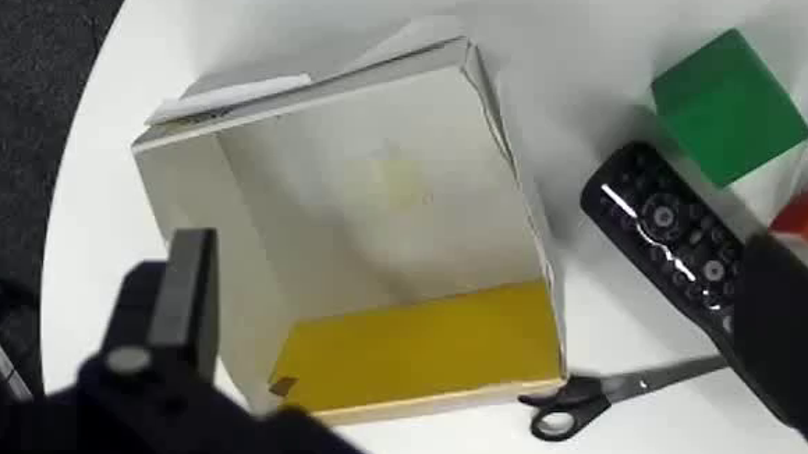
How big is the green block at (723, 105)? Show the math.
Physical size ≈ 6.4 cm
Edges: (689, 56), (763, 162)
Size in pixels = √((763 − 689)² + (162 − 56)²) = 129 px
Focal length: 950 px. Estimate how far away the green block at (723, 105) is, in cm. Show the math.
Distance from the camera = focal length × physical size / size in pixels = 950 × 6.4 / 129 = 47.1 cm
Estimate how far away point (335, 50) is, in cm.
54.2
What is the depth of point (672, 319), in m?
0.559
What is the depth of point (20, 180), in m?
1.579
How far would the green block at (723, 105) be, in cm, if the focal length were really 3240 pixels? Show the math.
Distance from the camera = focal length × physical size / size in pixels = 3240 × 6.4 / 129 = 160.7 cm
